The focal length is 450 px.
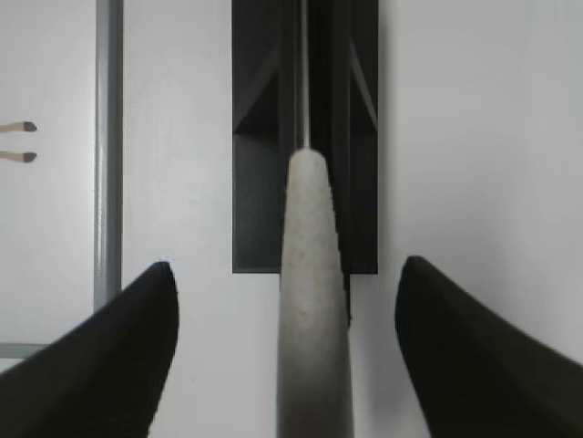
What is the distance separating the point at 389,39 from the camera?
0.779 feet

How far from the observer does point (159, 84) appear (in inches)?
9.35

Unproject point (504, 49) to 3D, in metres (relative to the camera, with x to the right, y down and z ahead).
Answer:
(0.111, -0.080, 0.237)

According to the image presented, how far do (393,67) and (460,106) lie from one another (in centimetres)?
4.1

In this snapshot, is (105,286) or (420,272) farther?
(105,286)

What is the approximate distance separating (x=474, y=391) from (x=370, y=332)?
166mm

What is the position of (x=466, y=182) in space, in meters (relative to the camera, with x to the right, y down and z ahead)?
(0.092, -0.011, 0.239)

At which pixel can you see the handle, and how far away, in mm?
[314, 319], 101 mm

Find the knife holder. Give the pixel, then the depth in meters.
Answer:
[260,202], 0.236 meters

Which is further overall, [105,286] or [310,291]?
[105,286]

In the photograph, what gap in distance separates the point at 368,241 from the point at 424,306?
0.136 metres

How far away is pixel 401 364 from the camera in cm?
24.1

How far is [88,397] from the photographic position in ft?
0.231

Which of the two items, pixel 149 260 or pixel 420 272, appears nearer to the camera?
pixel 420 272

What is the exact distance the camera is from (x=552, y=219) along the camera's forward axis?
0.239 m

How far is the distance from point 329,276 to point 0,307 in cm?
21.1

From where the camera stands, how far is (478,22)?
236 mm

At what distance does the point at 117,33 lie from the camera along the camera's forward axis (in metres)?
0.234

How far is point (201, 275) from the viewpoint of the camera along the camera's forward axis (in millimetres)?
240
